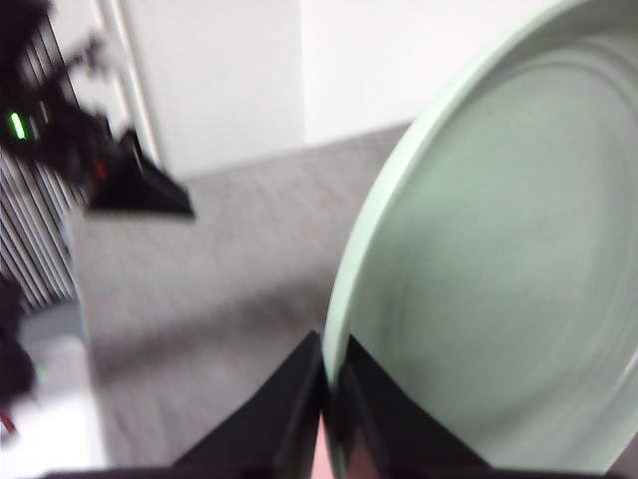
### quick q: point 532,79 farther from cam than point 380,400?
Yes

### Quick one: point 458,111 nearer the lens than point 547,316?
Yes

### Point 476,103 is how far from the camera? [centimetres]
12.8cm

### In this image, which is closer: point 329,418 or point 132,457?
Point 329,418

### I want to know how far point 476,103 is from point 532,79. [centimetres]
2.2cm

